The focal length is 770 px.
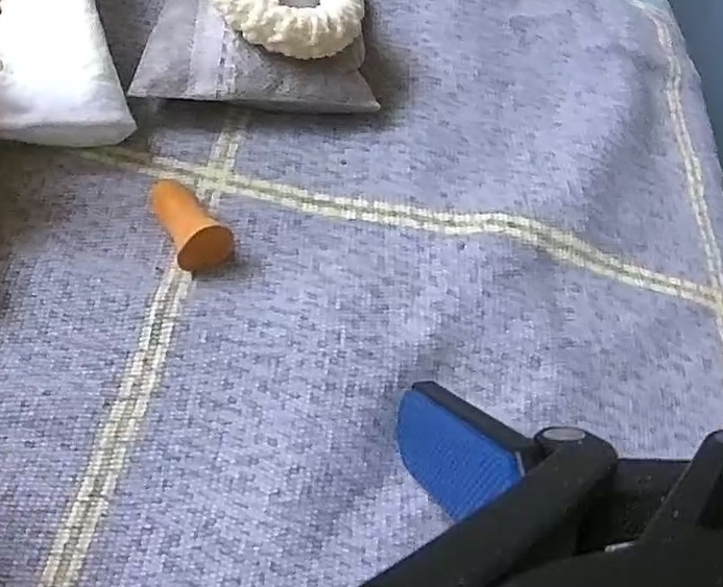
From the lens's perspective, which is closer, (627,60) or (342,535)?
(342,535)

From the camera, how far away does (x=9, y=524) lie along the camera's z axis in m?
0.130

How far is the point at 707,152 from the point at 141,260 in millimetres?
196

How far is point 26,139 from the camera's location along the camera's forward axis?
176 millimetres

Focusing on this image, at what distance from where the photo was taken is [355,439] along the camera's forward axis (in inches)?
6.13

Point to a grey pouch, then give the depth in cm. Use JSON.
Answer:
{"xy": [250, 73], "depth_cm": 19.8}

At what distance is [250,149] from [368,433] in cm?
8.5

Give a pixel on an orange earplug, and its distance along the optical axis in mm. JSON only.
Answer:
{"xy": [193, 224], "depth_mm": 168}

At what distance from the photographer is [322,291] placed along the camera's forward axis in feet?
0.582

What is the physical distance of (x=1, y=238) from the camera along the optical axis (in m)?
0.165

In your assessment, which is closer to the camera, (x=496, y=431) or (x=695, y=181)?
(x=496, y=431)

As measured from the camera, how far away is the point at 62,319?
0.158m

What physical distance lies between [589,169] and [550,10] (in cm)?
8.7

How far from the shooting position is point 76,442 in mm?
144

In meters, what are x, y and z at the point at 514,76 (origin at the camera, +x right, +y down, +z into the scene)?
(0.052, -0.067, 0.241)

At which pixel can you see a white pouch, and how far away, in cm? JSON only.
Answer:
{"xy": [52, 52], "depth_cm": 18.0}

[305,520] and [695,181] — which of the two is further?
[695,181]

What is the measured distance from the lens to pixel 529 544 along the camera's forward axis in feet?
0.248

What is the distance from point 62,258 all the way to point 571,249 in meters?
0.127

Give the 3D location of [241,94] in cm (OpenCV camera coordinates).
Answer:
(-3.1, -5.2, 19.7)
